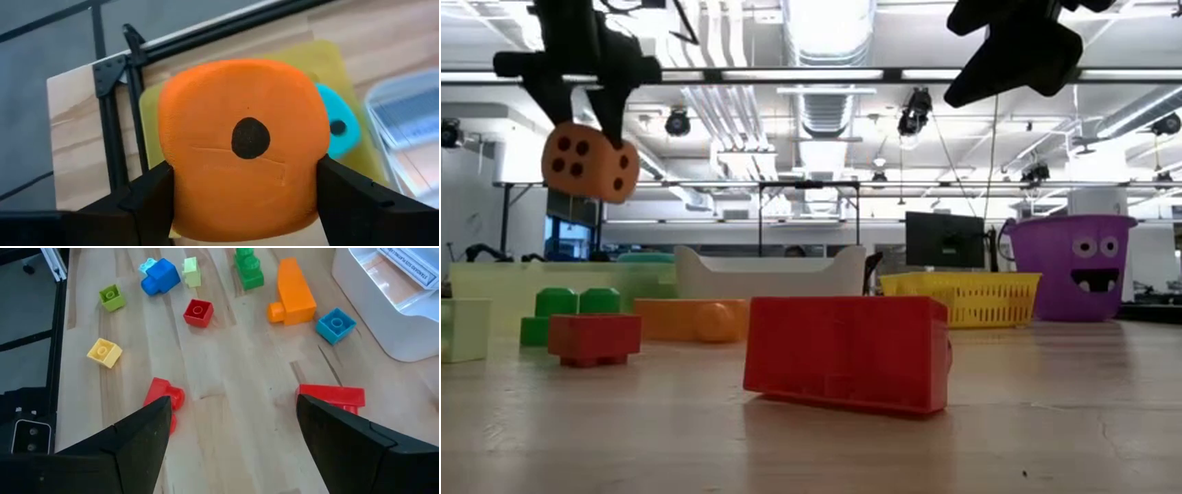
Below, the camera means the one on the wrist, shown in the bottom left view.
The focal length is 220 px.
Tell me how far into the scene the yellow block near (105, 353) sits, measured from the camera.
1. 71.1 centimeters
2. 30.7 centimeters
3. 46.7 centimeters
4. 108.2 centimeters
2
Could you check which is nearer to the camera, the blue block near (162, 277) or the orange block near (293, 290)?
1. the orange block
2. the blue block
1
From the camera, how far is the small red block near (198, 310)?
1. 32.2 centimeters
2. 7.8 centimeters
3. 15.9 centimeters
1
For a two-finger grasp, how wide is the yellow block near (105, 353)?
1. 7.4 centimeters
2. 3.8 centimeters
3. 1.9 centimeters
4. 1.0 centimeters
2
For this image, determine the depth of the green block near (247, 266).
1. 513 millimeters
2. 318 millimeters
2
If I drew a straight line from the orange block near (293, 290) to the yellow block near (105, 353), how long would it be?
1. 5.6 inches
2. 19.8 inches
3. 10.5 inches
3
